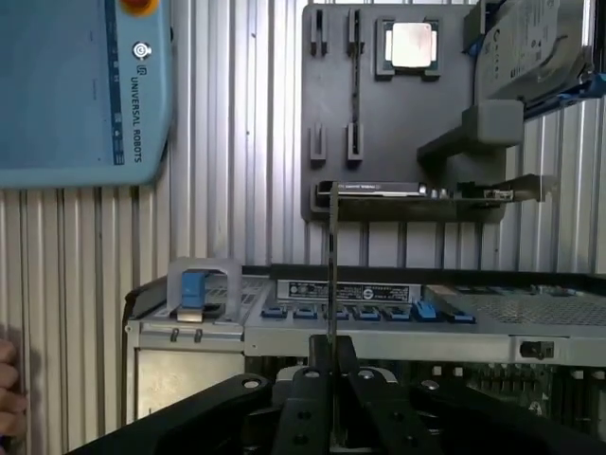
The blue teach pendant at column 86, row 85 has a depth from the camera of 35.1 cm.
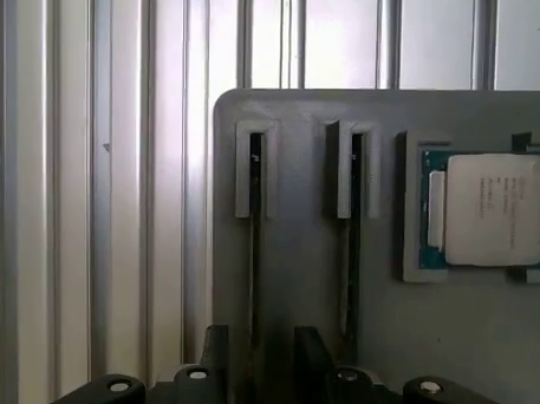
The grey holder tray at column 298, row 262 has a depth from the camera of 19.0 cm.
